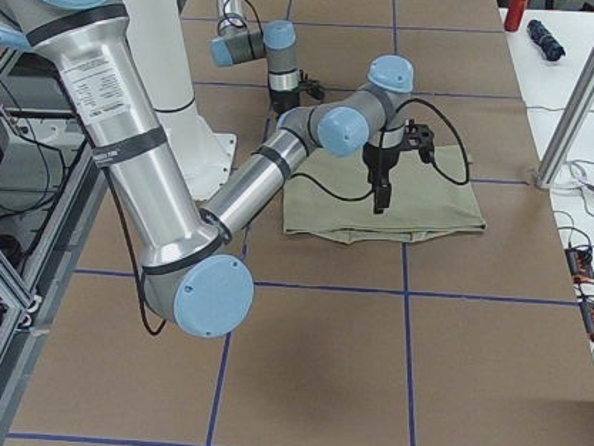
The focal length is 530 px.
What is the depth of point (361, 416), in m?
1.060
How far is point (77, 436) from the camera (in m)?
1.035
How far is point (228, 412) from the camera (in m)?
1.066
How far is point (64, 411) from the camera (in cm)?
106.5
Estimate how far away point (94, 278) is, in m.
1.259
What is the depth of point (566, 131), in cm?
128.9
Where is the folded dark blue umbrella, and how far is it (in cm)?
(539, 33), 204.3 cm
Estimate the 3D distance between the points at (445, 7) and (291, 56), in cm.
106.6
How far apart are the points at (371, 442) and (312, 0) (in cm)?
178.3
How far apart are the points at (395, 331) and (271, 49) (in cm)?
75.0
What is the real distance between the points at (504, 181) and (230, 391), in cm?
95.1
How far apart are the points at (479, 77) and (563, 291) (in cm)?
89.2
